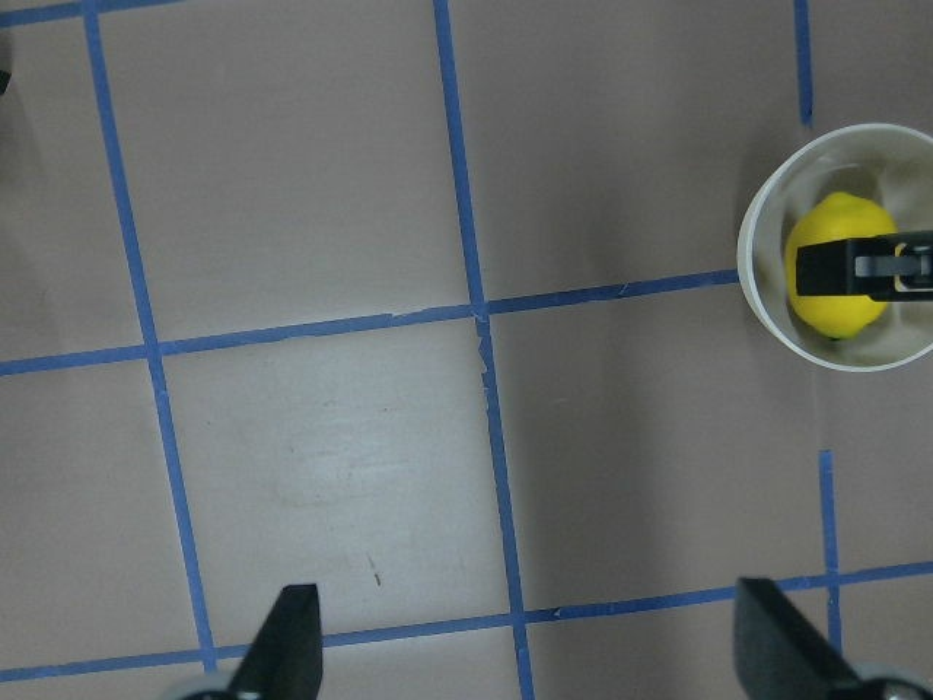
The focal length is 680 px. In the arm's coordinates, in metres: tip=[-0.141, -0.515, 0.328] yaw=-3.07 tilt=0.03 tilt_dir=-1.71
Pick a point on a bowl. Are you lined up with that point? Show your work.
Bowl: pixel (876, 161)
Spot straight below the gripper: (488, 391)
Offset right in the image ≈ 0.259 m
Offset up in the image ≈ 0.153 m
Image right, in the arm's axes = (cos(yaw), sin(yaw)) = (cos(-3.07), sin(-3.07)) = (-0.997, -0.072)
Image up, in the arm's axes = (-sin(yaw), cos(yaw)) = (0.072, -0.997)
Move = offset right · image right + offset up · image up = 0.259 · (-0.997, -0.072) + 0.153 · (0.072, -0.997) = (-0.247, -0.171) m
Target = tip + move = (-0.141, -0.515) + (-0.247, -0.171) = (-0.388, -0.686) m
Length of the move = √((-0.247)² + (-0.171)²) = 0.300 m
Lined up (within 0.02 m)? 0.300 ≥ 0.02, so no
